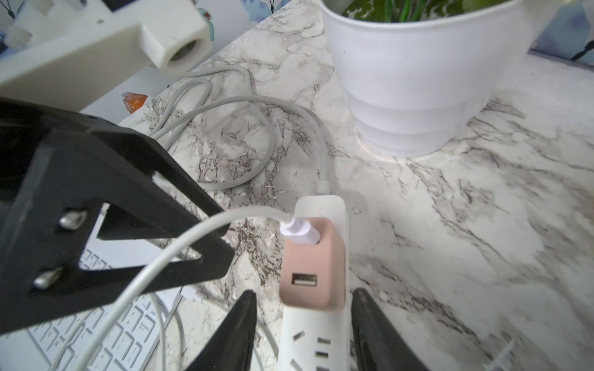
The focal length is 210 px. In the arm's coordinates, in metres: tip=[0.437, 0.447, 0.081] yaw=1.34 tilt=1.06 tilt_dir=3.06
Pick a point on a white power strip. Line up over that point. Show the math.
White power strip: at (318, 337)
Where the gripper would land: (299, 302)
Gap right in the picture ≈ 0.000 m
Gap up in the picture ≈ -0.013 m
Picture right, in the arm's axes = (cos(yaw), sin(yaw)) = (cos(1.34), sin(1.34)) = (0.229, 0.973)
Picture up, in the arm's axes = (-sin(yaw), cos(yaw)) = (-0.973, 0.229)
Move = gap right × picture right + gap up × picture up = 0.000 × (0.229, 0.973) + (-0.013) × (-0.973, 0.229) = (0.013, -0.003) m
Goal = tip + move = (0.437, 0.447) + (0.013, -0.003) = (0.450, 0.444) m
Length of the move = √(0.013² + (-0.003)²) = 0.013 m
Lined up before moving (within 0.02 m)? 0.013 < 0.02, so yes
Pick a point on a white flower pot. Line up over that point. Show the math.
White flower pot: at (417, 80)
Where the gripper would land: (299, 302)
Gap right in the picture ≈ 0.071 m
Gap up in the picture ≈ 0.094 m
Picture right, in the arm's axes = (cos(yaw), sin(yaw)) = (cos(1.34), sin(1.34)) = (0.229, 0.973)
Picture up, in the arm's axes = (-sin(yaw), cos(yaw)) = (-0.973, 0.229)
Move = gap right × picture right + gap up × picture up = 0.071 × (0.229, 0.973) + 0.094 × (-0.973, 0.229) = (-0.075, 0.091) m
Goal = tip + move = (0.437, 0.447) + (-0.075, 0.091) = (0.362, 0.538) m
Length of the move = √((-0.075)² + 0.091²) = 0.118 m
Lined up before moving (within 0.02 m)? 0.118 ≥ 0.02, so no
